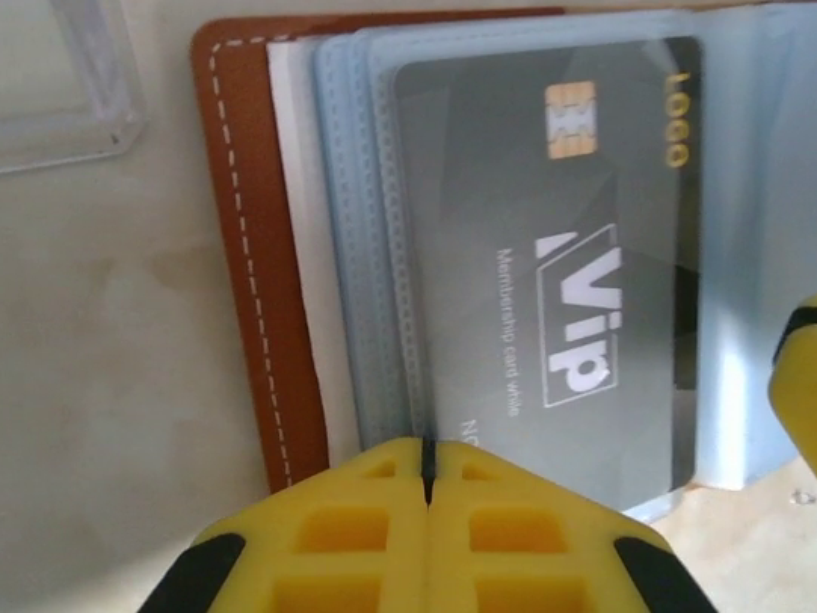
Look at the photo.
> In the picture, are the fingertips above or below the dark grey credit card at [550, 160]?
below
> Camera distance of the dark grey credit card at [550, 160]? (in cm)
approximately 9.0 cm
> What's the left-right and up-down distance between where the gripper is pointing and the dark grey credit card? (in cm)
1.8 cm right, then 4.5 cm up
